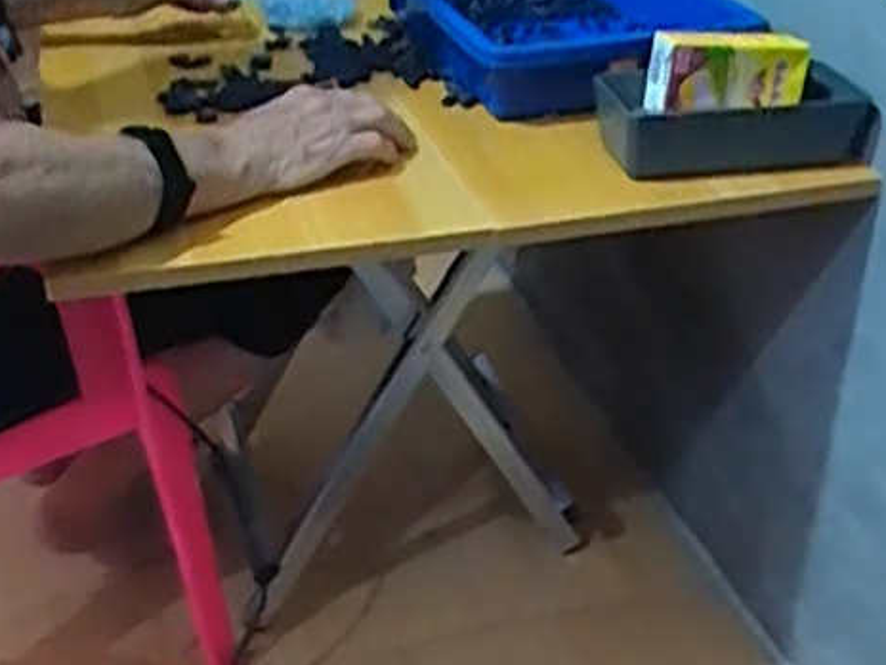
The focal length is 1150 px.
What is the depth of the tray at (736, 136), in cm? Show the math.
Endpoints: (599, 124), (880, 115)
True span ≈ 21.0 cm
Apparent span = √((880 - 599)² + (124 - 115)²) = 281 px
Distance = focal length × true span / apparent span = 1150 × 21.0 / 281 = 85.9 cm
